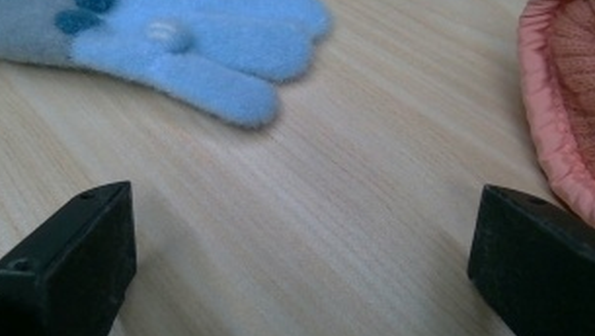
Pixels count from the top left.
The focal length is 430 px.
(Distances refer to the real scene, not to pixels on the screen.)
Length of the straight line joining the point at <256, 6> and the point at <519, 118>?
roughly 8.9 cm
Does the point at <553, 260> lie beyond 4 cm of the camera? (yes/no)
yes
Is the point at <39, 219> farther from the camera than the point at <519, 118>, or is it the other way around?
The more distant is the point at <519, 118>.
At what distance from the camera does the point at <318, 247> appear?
10.6 cm.
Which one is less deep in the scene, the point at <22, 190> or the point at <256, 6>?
That's the point at <22, 190>.
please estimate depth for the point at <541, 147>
The camera is 11.8 cm from the point at <541, 147>.
